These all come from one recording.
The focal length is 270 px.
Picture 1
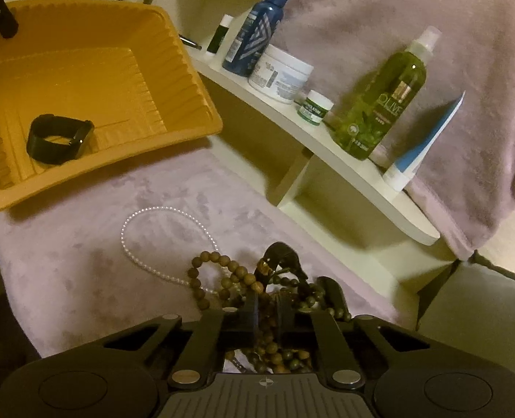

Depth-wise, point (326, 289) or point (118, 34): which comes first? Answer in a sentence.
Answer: It's point (326, 289).
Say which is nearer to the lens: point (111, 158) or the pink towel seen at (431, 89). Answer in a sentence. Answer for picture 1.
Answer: Point (111, 158) is the nearer one.
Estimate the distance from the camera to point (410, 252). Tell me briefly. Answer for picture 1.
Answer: Estimated at 0.328 m.
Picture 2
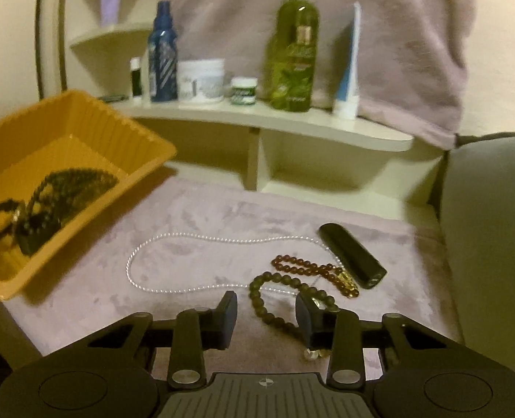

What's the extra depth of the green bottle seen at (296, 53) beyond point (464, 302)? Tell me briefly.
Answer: Something like 0.093 m.
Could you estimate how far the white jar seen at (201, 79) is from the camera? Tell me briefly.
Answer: 0.305 m.
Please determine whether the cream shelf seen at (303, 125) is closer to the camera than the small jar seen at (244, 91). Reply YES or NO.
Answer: YES
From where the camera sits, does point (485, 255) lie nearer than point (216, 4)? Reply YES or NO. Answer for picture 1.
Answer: YES
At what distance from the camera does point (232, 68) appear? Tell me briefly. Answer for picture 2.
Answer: 0.336 m, roughly.
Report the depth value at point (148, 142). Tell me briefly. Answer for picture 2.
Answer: 0.328 m from the camera.
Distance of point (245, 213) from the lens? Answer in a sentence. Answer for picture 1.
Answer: The camera is 0.284 m from point (245, 213).
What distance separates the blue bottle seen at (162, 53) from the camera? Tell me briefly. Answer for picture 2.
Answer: Around 0.310 m.
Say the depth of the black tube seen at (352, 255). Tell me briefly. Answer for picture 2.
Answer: 0.218 m, roughly.
